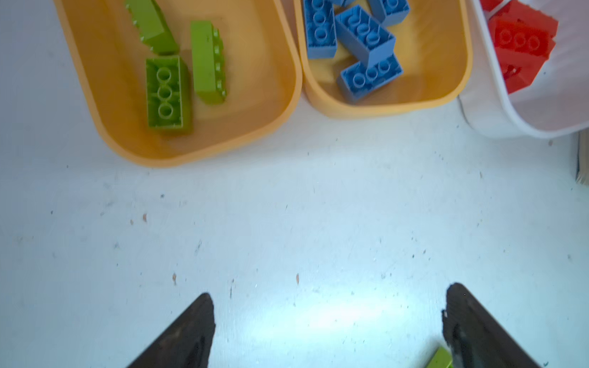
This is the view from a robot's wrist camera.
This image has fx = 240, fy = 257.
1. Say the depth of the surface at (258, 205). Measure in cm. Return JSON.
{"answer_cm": 25.8}
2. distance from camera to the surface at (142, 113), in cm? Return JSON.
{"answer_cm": 23.8}
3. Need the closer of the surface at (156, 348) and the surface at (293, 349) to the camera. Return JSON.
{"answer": "surface at (156, 348)"}
